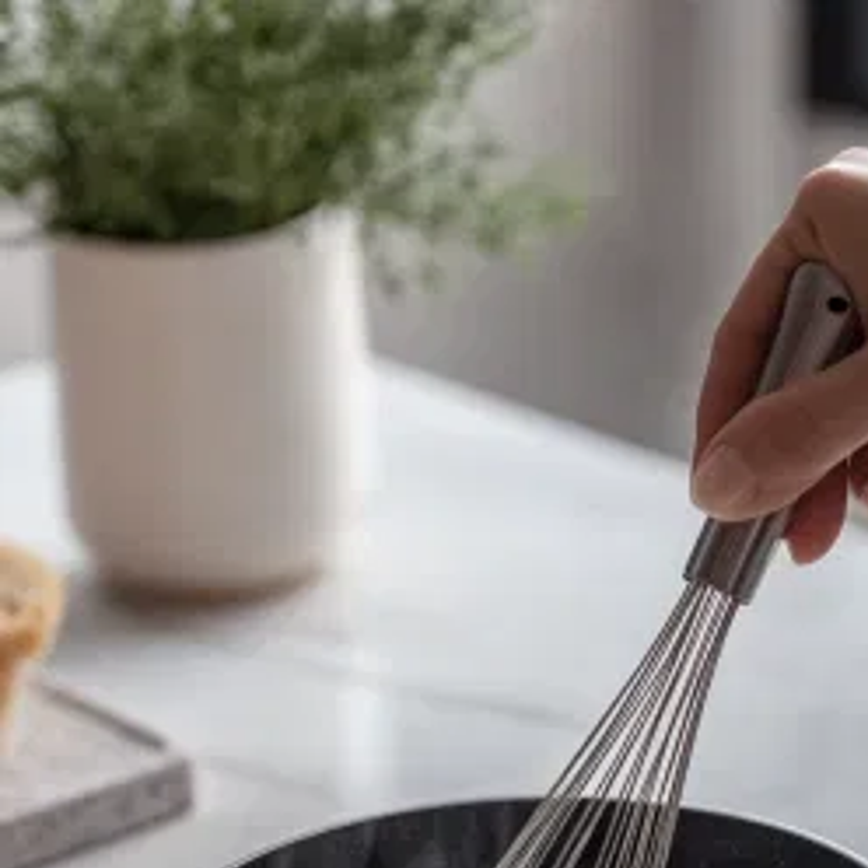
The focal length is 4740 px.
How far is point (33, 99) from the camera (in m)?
1.51
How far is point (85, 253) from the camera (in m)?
1.54
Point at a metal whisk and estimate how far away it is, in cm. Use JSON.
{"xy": [607, 810], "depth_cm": 123.7}
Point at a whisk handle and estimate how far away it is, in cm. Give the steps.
Position in the image: (789, 358)
Endpoints: (722, 589), (831, 271)
Span in the image = sqrt((831 - 722)**2 + (589 - 271)**2) = 336 px
True span ~ 8.3 cm
Depth = focal length * true span / span in the image = 4740 * 8.3 / 336 = 117.1 cm
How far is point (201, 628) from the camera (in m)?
1.58
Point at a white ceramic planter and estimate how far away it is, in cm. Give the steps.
Position in the image: (211, 404)
Endpoints: (197, 596), (225, 243)
Span in the image = sqrt((225 - 197)**2 + (596 - 243)**2) = 354 px
True span ~ 11.7 cm
Depth = focal length * true span / span in the image = 4740 * 11.7 / 354 = 156.7 cm
